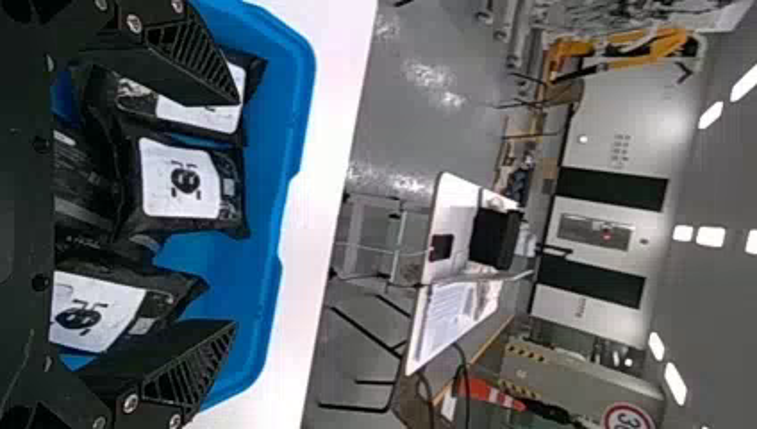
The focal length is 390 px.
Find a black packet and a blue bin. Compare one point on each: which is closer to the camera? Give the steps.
Black packet: pixel (183, 179), depth: about 29.5 cm
Blue bin: pixel (238, 265), depth: about 36.5 cm
Comparison: 29.5 < 36.5
Answer: black packet
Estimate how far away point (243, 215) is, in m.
0.352
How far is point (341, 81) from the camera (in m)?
0.520
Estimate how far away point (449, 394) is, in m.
4.516
